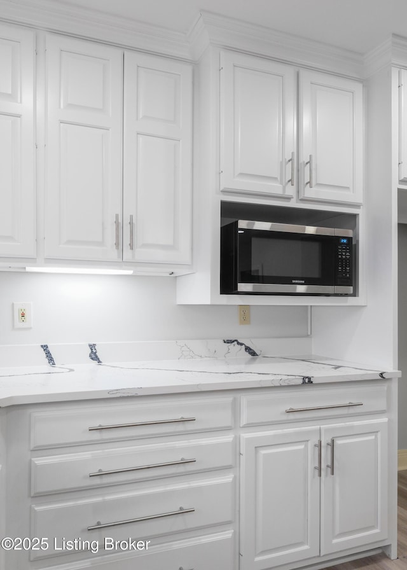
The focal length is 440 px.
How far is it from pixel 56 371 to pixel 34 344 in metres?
0.21

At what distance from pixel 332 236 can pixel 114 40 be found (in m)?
1.34

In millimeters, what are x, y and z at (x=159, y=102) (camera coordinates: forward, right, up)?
(2025, -199, 833)

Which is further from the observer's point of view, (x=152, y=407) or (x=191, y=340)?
(x=191, y=340)

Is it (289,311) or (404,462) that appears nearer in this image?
(289,311)

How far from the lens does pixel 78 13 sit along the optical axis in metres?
1.87

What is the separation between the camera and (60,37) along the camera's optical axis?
1.87 metres

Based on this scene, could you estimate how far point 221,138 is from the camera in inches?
78.1

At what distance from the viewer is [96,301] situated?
2.19m

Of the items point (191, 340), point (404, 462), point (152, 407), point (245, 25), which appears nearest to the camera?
point (152, 407)

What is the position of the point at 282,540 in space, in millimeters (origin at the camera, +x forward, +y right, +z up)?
(1822, 326, -1050)

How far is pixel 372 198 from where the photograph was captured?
2.22m

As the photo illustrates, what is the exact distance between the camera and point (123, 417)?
63.6 inches

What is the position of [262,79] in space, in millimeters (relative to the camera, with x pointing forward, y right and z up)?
(2061, 274, 957)

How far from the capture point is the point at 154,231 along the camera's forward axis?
78.5 inches

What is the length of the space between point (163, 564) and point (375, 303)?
147 centimetres

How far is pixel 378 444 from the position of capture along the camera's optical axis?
2.01 metres

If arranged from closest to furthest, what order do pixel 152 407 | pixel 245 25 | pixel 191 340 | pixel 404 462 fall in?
pixel 152 407, pixel 245 25, pixel 191 340, pixel 404 462

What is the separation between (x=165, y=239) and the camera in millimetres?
2014

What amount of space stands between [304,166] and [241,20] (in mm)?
699

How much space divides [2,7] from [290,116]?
51.2 inches

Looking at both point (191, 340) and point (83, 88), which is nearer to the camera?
point (83, 88)

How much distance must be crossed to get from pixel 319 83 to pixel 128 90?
36.5 inches
